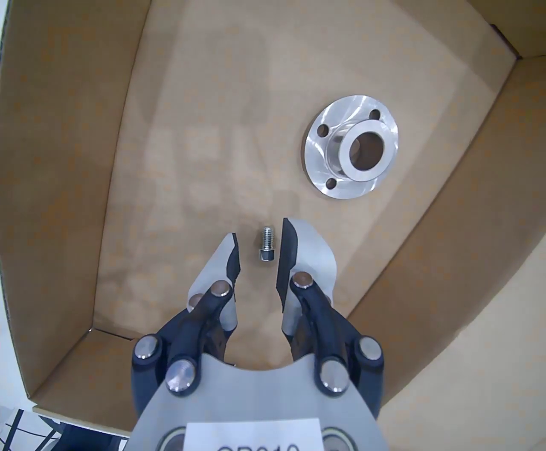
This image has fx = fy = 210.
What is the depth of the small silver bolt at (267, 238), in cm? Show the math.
True size ≈ 2.4 cm
Opposite edges: (267, 226), (267, 261)
Size in the image = 261 - 226 = 35 px
Distance = focal length × true size / size in the image = 210 × 2.4 / 35 = 14.4 cm
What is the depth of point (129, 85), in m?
0.099
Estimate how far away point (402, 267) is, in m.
0.145
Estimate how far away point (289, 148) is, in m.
0.118
